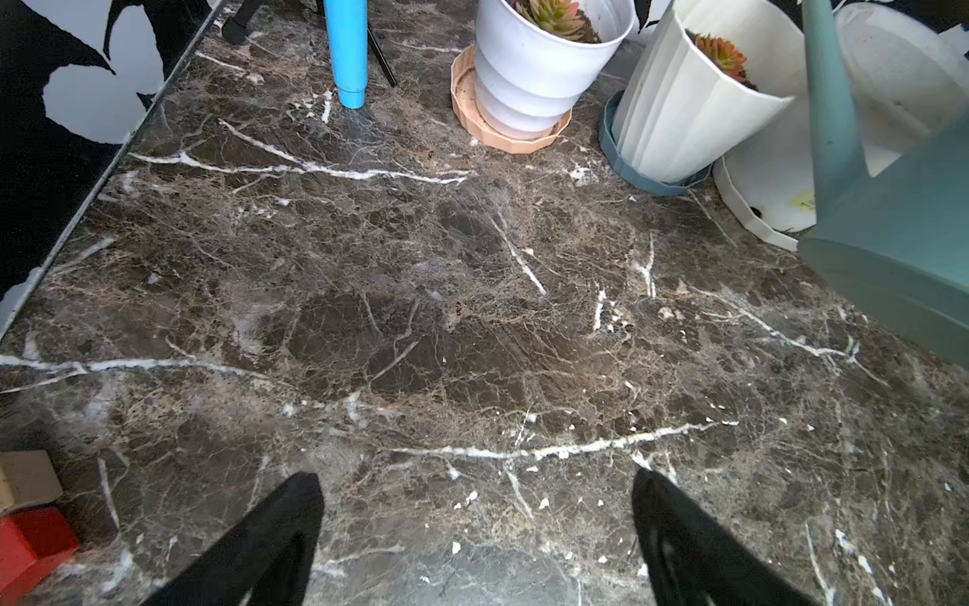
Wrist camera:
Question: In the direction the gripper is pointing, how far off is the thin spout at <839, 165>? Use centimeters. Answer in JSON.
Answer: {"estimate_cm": 15.4}

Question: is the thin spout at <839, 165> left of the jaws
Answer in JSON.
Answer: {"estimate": false}

